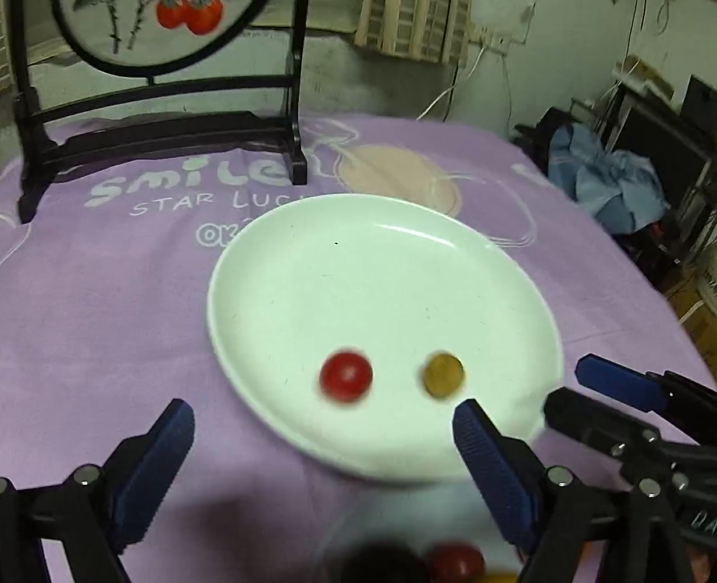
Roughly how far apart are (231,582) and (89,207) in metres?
0.367

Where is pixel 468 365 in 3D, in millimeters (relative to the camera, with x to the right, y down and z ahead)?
(81, 53, 247)

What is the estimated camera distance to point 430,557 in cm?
14.6

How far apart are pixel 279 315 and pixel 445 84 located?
112.3cm

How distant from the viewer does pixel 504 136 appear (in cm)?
123.8

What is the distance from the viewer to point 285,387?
20.2cm

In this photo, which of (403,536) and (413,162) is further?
(413,162)

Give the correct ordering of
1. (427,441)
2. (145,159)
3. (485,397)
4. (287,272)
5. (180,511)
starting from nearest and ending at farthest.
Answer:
(180,511) → (427,441) → (485,397) → (287,272) → (145,159)

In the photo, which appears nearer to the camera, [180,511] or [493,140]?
[180,511]

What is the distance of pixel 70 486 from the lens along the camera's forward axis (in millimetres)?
53

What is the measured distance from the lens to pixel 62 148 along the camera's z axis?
0.995 feet

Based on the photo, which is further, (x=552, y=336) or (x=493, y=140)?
(x=493, y=140)

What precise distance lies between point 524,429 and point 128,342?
0.262 metres

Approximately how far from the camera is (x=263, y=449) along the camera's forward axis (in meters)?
0.180

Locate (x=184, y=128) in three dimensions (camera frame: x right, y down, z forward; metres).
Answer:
(-0.205, -0.201, 0.364)

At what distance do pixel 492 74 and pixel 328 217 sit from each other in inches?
45.11

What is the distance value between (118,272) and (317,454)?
0.720 ft

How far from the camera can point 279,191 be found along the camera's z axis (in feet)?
1.209

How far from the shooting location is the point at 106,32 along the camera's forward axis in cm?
24.8

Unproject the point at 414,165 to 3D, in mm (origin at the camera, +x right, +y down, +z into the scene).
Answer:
(76, -164, 444)

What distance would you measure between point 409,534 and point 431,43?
103.2 cm

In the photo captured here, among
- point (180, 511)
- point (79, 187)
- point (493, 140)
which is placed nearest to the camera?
point (180, 511)

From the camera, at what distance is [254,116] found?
1.277ft
